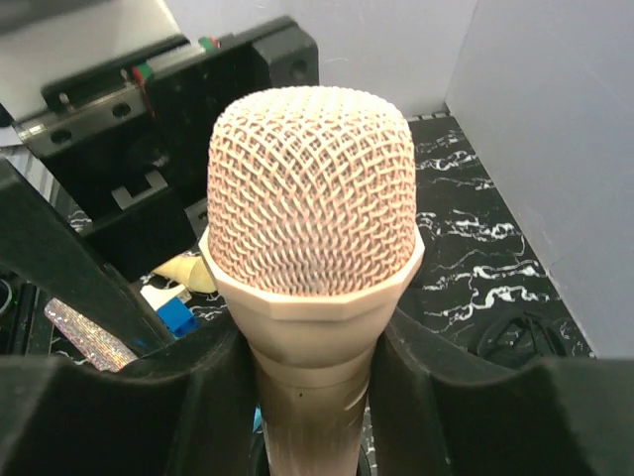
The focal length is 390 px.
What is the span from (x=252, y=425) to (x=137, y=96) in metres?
0.113

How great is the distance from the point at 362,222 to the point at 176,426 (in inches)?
1.91

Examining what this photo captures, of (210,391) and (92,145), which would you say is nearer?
(210,391)

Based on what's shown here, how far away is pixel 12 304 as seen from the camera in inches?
20.62

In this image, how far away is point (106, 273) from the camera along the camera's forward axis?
13.7cm

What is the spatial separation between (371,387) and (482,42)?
70.2 cm

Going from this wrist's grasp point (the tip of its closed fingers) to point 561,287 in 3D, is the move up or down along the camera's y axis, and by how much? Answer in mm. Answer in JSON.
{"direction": "down", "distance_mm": 46}

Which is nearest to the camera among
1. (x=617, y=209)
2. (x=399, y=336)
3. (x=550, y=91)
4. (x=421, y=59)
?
(x=399, y=336)

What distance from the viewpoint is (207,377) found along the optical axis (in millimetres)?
68

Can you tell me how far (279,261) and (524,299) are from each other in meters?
0.572

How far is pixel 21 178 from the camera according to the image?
106 mm

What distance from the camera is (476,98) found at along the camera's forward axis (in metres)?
0.687

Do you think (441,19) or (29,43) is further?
(441,19)

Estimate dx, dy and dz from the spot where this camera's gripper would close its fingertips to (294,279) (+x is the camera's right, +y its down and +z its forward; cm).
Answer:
(-0.3, -1.2, -6.8)

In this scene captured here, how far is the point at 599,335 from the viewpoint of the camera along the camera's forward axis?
50.9cm

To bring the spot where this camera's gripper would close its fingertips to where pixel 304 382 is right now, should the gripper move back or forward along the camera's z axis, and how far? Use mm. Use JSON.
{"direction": "back", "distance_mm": 47}

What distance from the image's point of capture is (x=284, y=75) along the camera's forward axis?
5.41 inches

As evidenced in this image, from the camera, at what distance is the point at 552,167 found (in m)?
0.546

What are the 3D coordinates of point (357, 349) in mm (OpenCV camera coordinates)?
(10, 26, 95)

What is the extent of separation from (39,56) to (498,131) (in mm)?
667

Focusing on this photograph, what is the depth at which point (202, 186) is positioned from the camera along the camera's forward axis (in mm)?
173

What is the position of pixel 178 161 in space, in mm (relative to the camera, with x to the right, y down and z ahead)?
(-55, -32, 155)

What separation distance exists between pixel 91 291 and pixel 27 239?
0.028m

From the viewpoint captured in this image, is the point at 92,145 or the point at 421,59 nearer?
the point at 92,145

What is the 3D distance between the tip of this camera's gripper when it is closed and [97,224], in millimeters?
90

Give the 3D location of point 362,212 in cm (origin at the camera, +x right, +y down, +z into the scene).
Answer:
(0.9, -0.6, 7.8)

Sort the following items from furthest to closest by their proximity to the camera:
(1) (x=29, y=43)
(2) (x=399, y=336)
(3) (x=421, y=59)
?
1. (3) (x=421, y=59)
2. (1) (x=29, y=43)
3. (2) (x=399, y=336)
